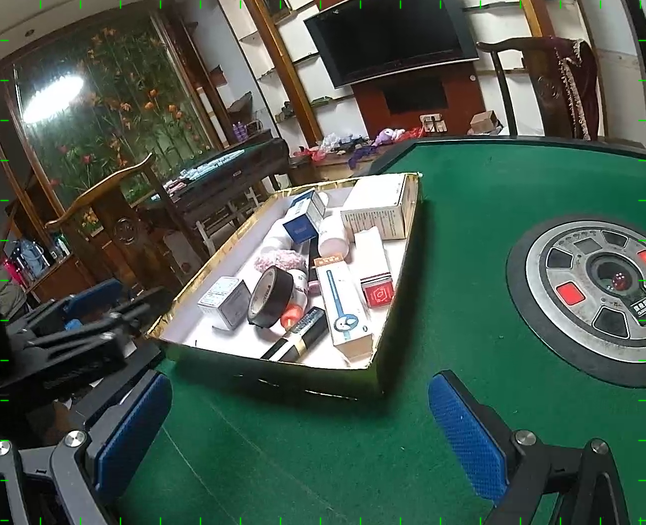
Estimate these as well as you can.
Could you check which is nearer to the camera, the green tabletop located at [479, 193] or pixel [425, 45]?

the green tabletop located at [479, 193]

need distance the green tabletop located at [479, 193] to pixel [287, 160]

168 centimetres

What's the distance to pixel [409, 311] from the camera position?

25 centimetres

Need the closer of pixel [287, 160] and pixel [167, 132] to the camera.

pixel [287, 160]

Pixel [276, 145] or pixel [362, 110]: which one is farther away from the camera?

pixel [362, 110]

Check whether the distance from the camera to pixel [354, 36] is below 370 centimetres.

yes

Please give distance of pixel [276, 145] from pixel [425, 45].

127 centimetres

